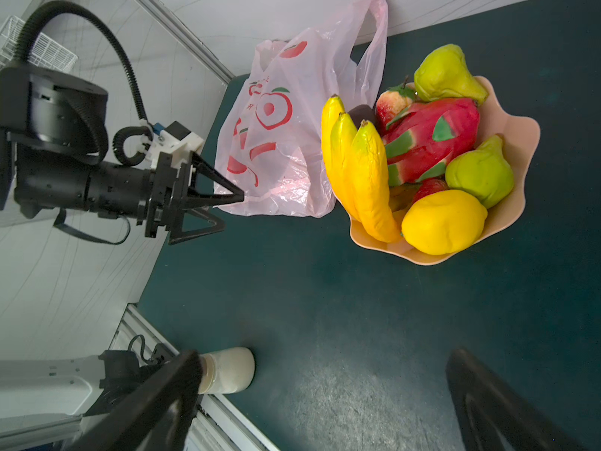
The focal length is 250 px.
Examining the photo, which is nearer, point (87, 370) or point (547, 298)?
point (547, 298)

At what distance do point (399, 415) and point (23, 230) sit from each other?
816 millimetres

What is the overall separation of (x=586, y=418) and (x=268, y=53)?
31.73 inches

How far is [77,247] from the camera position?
68.4cm

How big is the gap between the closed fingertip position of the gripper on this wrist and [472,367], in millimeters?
52

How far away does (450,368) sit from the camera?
92 millimetres

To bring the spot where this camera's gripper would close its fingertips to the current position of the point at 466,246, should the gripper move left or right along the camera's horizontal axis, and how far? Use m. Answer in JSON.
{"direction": "right", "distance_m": 0.168}

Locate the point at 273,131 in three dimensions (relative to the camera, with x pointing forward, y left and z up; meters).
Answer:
(0.465, 0.046, 0.161)

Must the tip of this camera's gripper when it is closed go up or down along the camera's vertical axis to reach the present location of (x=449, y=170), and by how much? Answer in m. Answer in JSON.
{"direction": "up", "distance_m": 0.107}

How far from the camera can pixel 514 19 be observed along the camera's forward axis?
1.217 feet

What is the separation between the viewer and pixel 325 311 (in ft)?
1.342

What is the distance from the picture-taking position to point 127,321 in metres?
0.760

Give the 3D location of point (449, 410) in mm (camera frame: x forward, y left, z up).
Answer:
(281, -171, -197)

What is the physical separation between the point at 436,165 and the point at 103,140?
14.52 inches

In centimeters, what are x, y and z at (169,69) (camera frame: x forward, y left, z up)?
(76.1, 37.8, 42.7)

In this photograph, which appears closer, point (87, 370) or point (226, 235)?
point (87, 370)

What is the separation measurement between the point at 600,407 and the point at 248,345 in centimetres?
45.8

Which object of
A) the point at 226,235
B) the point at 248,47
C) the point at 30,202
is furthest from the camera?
the point at 248,47

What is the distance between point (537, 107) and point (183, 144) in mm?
479

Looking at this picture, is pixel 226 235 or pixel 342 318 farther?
pixel 226 235

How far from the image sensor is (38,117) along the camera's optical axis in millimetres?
252

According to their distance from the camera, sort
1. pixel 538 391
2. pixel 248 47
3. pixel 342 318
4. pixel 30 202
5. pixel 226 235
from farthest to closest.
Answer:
1. pixel 248 47
2. pixel 226 235
3. pixel 342 318
4. pixel 30 202
5. pixel 538 391

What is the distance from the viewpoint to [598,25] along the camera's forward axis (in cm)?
30.1

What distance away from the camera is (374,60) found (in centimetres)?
49.1

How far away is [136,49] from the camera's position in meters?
0.700

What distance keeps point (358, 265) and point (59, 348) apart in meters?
0.786

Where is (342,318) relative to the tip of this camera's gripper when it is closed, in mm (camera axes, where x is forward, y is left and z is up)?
(293, -59, -84)
